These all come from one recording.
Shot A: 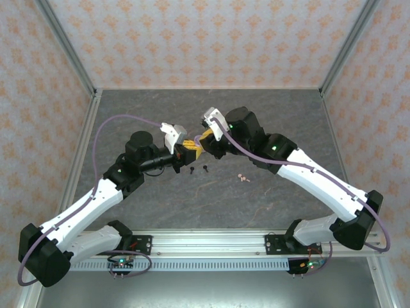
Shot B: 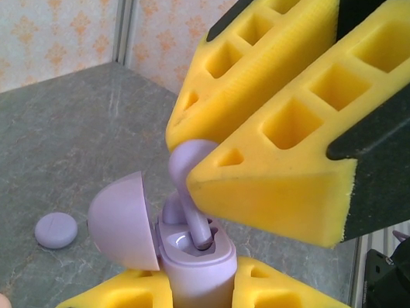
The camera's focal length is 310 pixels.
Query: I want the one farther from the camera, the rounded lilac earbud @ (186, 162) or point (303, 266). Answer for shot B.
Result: point (303, 266)
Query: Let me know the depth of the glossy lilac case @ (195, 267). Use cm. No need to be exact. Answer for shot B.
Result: 7 centimetres
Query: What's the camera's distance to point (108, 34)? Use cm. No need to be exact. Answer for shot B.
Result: 80 centimetres
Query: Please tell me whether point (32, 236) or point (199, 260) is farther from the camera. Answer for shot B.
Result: point (32, 236)
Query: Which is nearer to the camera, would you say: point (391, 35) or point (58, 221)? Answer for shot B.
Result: point (391, 35)
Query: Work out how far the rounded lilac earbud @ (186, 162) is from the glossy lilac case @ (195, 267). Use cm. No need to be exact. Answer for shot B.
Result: 3 centimetres
